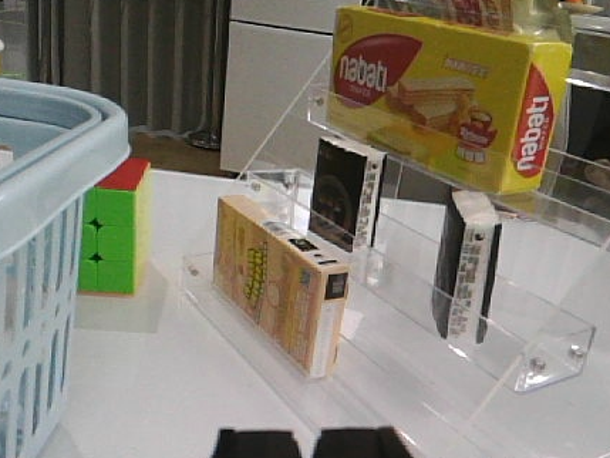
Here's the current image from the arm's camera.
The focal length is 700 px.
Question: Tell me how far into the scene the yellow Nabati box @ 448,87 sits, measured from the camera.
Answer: approximately 45.4 centimeters

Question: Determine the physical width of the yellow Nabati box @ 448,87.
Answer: approximately 9.1 centimeters

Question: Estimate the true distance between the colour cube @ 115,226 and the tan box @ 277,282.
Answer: approximately 14.3 centimeters

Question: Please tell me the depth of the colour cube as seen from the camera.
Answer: approximately 54.4 centimeters

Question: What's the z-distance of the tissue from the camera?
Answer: approximately 50.1 centimeters

